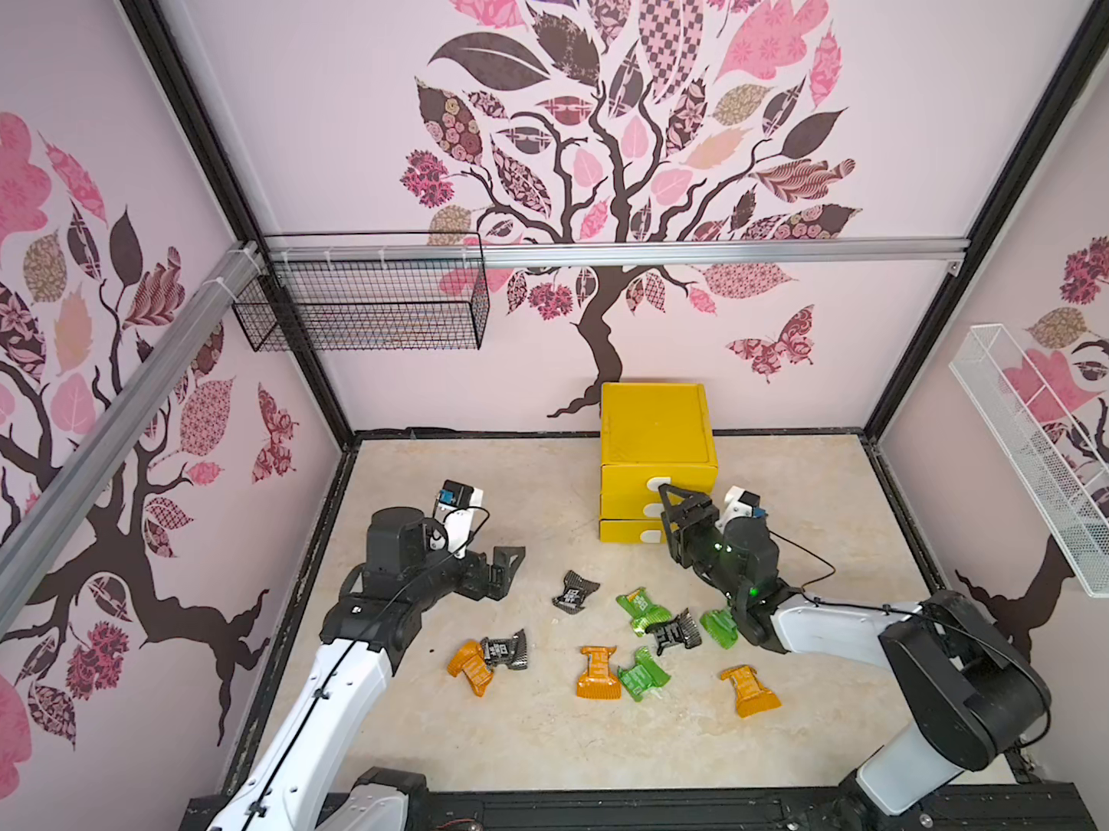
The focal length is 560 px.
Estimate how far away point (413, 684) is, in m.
0.89
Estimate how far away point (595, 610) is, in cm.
96.6
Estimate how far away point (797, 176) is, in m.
0.88
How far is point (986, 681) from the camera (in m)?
0.48
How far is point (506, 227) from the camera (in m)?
0.95
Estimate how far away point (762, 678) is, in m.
0.89
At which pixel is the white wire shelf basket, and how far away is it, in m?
(1030, 436), 0.844 m
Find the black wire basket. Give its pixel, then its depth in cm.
(285, 305), 99.7 cm
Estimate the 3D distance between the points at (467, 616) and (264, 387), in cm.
53.5
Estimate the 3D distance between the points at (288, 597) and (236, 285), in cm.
55.0
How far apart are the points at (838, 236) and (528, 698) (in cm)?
92.3
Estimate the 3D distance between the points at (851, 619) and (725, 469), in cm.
62.5
